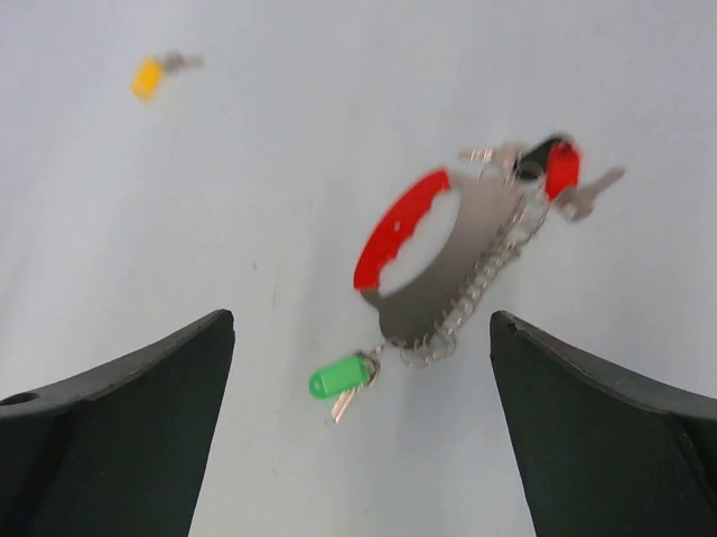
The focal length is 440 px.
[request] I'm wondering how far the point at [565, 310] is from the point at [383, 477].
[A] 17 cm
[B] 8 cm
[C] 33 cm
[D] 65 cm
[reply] [A]
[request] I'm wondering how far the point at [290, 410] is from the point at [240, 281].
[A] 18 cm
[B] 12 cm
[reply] [B]
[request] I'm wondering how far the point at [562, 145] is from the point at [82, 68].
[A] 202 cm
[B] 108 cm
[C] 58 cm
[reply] [C]
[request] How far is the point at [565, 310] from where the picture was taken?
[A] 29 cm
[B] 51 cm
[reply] [A]
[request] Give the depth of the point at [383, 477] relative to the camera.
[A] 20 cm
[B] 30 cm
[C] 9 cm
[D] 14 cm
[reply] [B]
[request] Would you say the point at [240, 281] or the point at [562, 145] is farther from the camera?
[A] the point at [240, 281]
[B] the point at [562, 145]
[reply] [A]
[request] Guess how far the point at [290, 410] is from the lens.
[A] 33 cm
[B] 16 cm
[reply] [A]
